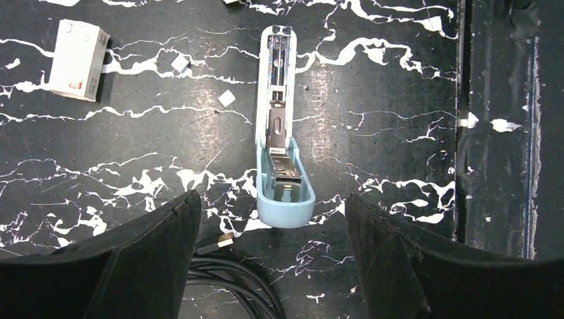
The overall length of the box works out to 5.6 cm.
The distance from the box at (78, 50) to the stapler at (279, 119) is 15.7 cm.
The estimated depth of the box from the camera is 21.0 cm.
